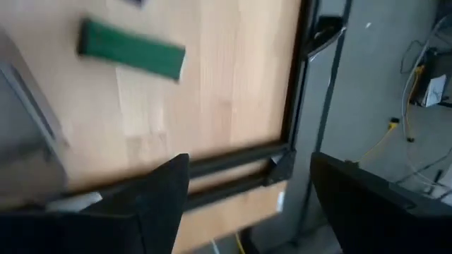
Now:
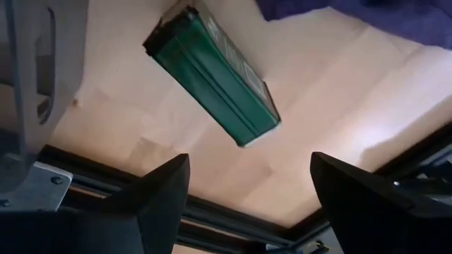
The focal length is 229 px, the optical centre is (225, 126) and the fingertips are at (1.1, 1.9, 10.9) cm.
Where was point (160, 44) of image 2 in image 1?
[85, 43]
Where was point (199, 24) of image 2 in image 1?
[94, 28]
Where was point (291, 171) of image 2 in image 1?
[241, 93]
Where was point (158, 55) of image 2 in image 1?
[88, 50]
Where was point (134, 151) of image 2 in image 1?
[128, 152]
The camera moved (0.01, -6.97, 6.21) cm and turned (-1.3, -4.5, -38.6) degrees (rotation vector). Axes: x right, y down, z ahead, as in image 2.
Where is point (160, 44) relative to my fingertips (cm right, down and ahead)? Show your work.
Match in image 1: (85, 43)
Lens distortion: small
Corrected for the turn = (85, 43) rotated by (1.3, 4.5, 38.6) degrees = (187, -22)
Parallax in y = -22 - 44 = -66 px
Pixels from centre = -22 - 126 = -148 px
Depth = (focal length * move down - pixels from centre * move ahead) / parallax = (229 * (-6.97) - (-148) * 6.21) / (-66) = (-1596.13 - (-919.08)) / (-66) = -677.05 / (-66) = 10.3 cm
Right of the camera = (x - centre x) * depth / focal length = (160 - 225) * 10.3 / 229 = -2.9 cm
Down from the camera = (y - centre y) * depth / focal length = (44 - 126) * 10.3 / 229 = -3.7 cm
From the fingertips = (right, down, depth) - fingertips = (-2.9, -3.7, 10.3) - (1.1, 1.9, 10.9) = (-4.0, -5.6, -0.6) cm
Between the fingers? no
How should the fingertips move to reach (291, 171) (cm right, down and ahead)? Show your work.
Match in image 1: (241, 93)
Lens distortion: small
Corrected for the turn = (241, 93) rotated by (1.3, 4.5, 38.6) degrees = (277, 111)
Parallax in y = 111 - 171 = -60 px
Pixels from centre = 111 - 126 = -15 px
Depth = (focal length * move down - pixels from centre * move ahead) / parallax = (229 * (-6.97) - (-15) * 6.21) / (-60) = (-1596.13 - (-93.15)) / (-60) = -1502.98 / (-60) = 25.0 cm
Right of the camera = (x - centre x) * depth / focal length = (291 - 225) * 25.0 / 229 = 7.2 cm
Down from the camera = (y - centre y) * depth / focal length = (171 - 126) * 25.0 / 229 = 4.9 cm
From the fingertips = (right, down, depth) - fingertips = (7.2, 4.9, 25.0) - (1.1, 1.9, 10.9) = (6.1, 3.0, 14.1) cm
Between the fingers? no
